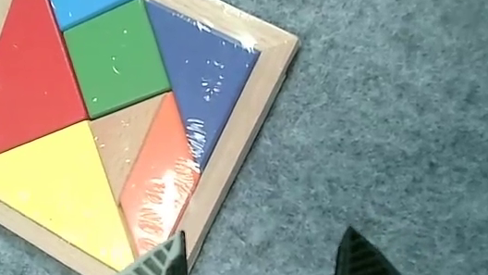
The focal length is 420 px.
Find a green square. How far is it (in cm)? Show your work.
Pixel: (113, 48)
Edges: (102, 14), (131, 104)
Size in the image = √((131 - 102)² + (104 - 14)²) = 95 px
Actual size ≈ 3.4 cm
Distance from the camera = focal length × actual size / size in the image = 420 × 3.4 / 95 = 15.0 cm
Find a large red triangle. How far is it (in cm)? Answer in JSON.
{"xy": [30, 99], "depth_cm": 16.2}
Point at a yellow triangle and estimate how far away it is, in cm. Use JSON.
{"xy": [51, 179], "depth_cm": 16.5}
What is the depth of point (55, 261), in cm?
18.1
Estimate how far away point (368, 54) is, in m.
0.142
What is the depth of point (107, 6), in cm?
15.1
